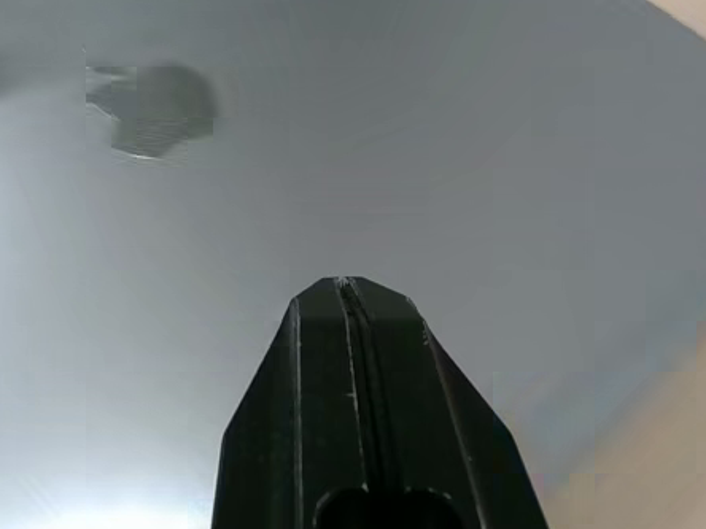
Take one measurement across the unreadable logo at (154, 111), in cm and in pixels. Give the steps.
True size ≈ 2.7 cm
Edges: (102, 111), (217, 111)
Apparent size = 217 − 102 = 115 px
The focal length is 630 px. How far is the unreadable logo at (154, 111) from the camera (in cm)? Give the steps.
Distance from the camera = focal length × true size ÷ apparent size = 630 × 2.7 ÷ 115 = 14.8 cm
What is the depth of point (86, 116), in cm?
14.8
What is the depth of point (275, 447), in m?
0.063
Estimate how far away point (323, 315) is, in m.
0.077
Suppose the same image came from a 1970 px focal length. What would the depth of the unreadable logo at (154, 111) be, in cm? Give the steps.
Distance from the camera = focal length × true size ÷ apparent size = 1970 × 2.7 ÷ 115 = 46.3 cm
